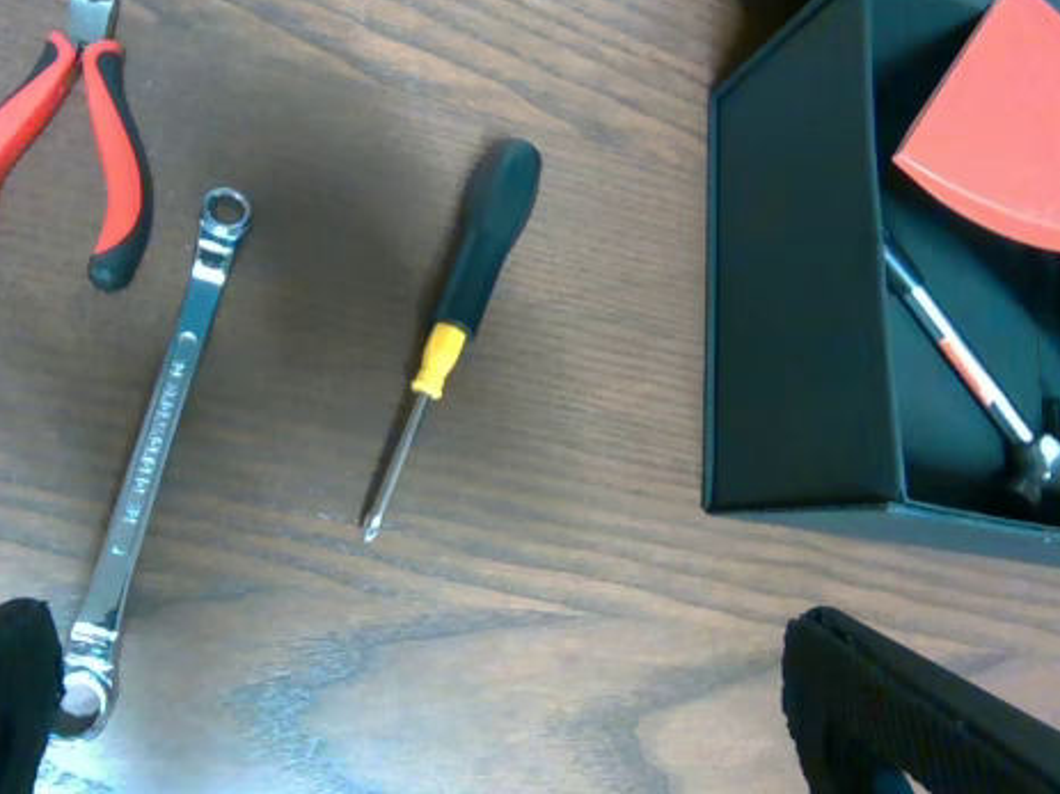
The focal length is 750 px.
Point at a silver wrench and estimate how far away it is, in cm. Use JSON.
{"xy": [90, 655], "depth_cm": 20.3}
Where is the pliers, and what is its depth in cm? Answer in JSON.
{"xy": [3, 138], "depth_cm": 22.0}
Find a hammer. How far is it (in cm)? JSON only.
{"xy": [1042, 458], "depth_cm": 30.8}
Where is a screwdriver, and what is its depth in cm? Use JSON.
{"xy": [502, 186], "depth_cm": 25.7}
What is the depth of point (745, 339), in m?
0.27
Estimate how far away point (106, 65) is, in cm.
23.4
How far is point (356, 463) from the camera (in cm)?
24.0
